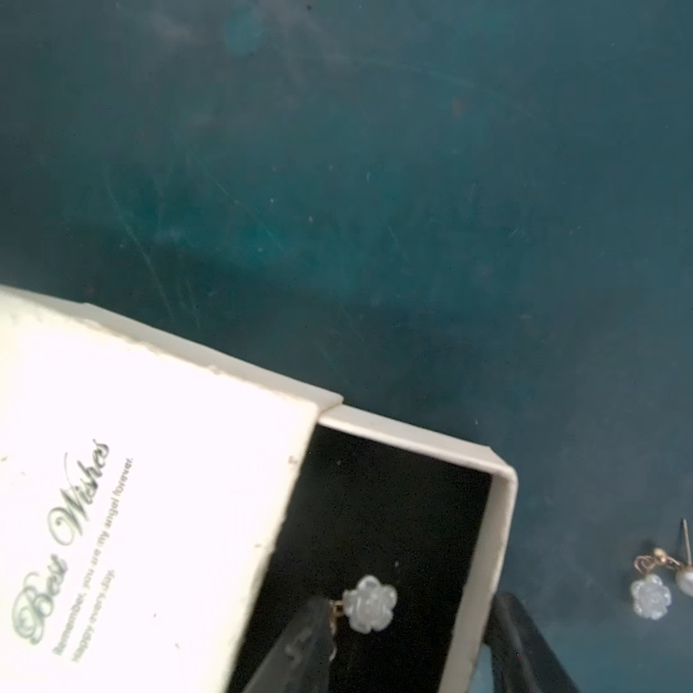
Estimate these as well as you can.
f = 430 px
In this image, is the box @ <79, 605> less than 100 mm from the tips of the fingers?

yes

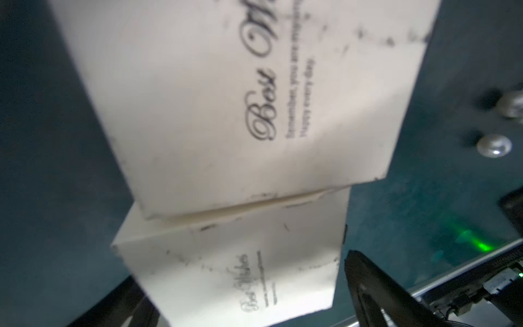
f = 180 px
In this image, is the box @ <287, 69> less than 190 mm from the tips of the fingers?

yes

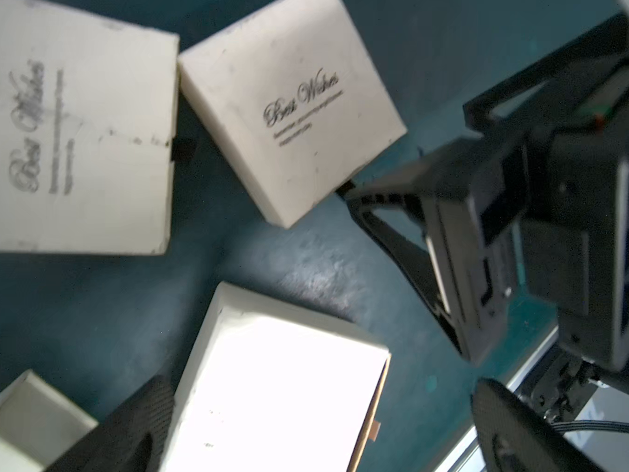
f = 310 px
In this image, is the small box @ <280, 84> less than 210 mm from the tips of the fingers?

yes

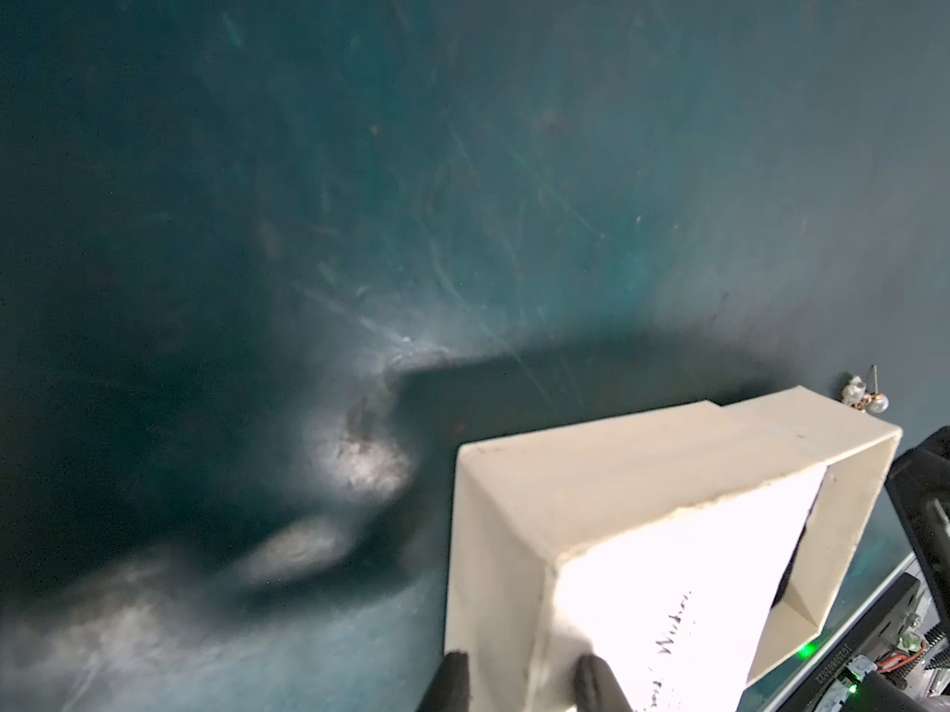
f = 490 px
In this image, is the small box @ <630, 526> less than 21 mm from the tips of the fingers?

no

